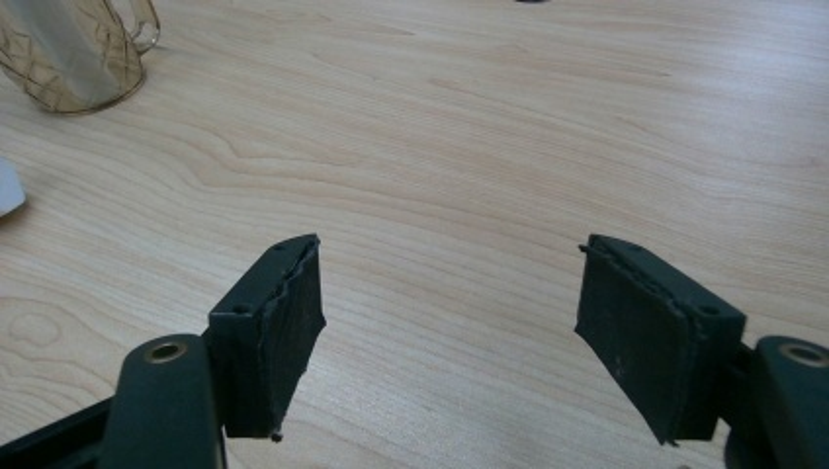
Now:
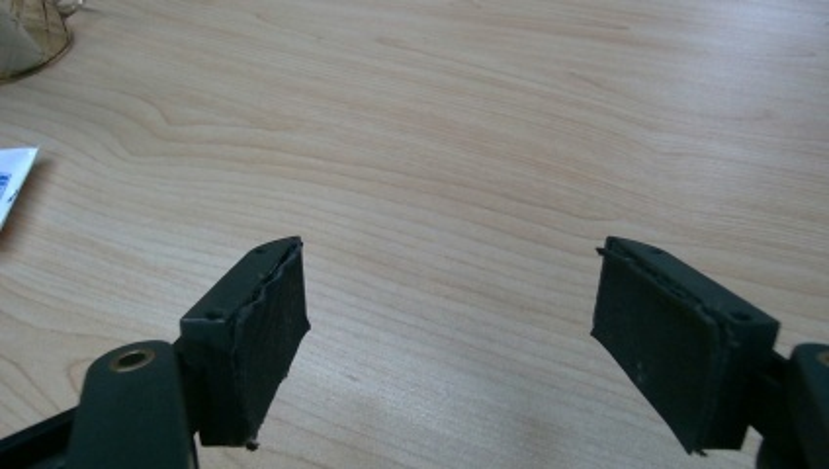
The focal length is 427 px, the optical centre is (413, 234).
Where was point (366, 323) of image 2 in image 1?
[437, 355]
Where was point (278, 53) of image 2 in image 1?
[337, 92]
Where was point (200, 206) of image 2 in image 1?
[271, 236]
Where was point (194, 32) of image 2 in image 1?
[256, 69]
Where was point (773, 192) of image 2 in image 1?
[826, 239]
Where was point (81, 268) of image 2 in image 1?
[162, 292]
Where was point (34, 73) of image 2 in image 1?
[112, 106]
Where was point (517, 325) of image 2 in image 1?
[582, 362]
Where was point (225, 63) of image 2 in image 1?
[287, 100]
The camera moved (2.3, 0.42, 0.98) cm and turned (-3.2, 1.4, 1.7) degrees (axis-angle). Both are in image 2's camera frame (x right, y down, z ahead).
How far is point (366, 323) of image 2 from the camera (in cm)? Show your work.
Match in image 1: (437, 355)
Lens distortion: small
Corrected for the turn = (437, 355) rotated by (3.2, -1.4, -1.7) degrees = (429, 329)
Disparity in x = 429 − 366 = 63 px
Pixels from centre = 429 − 413 = 16 px
Depth = (focal length × move right − pixels from centre × move ahead) ÷ disparity = (427 × 2.3 − 16 × 0.98) ÷ 63 = (982.1 − 15.68) ÷ 63 = 966.42 ÷ 63 = 15.3 cm
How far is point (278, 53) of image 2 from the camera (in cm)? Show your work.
Match in image 1: (337, 92)
Lens distortion: small
Corrected for the turn = (337, 92) rotated by (3.2, -1.4, -1.7) degrees = (320, 67)
Disparity in x = 320 − 278 = 42 px
Pixels from centre = 320 − 413 = -93 px
Depth = (focal length × move right − pixels from centre × move ahead) ÷ disparity = (427 × 2.3 − (-93) × 0.98) ÷ 42 = (982.1 − (-91.14)) ÷ 42 = 1073.24 ÷ 42 = 25.6 cm
